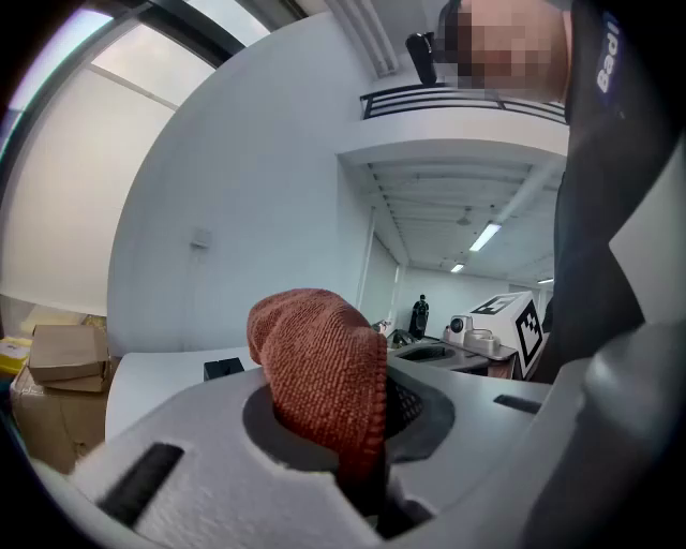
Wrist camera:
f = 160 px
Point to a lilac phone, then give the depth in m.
Lilac phone not found
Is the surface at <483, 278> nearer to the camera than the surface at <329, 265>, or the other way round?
The surface at <329, 265>
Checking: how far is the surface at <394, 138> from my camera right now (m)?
1.02 metres
